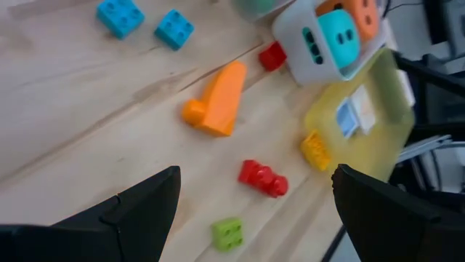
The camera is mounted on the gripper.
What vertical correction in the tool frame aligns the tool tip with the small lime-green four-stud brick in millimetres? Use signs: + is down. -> +147
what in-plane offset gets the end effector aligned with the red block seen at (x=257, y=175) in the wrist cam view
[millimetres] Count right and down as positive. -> (+19, +98)
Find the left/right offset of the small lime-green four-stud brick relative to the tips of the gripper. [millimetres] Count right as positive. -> -20
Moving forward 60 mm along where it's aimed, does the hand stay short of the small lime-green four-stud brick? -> yep
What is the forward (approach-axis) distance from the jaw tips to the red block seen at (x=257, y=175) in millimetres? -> 168
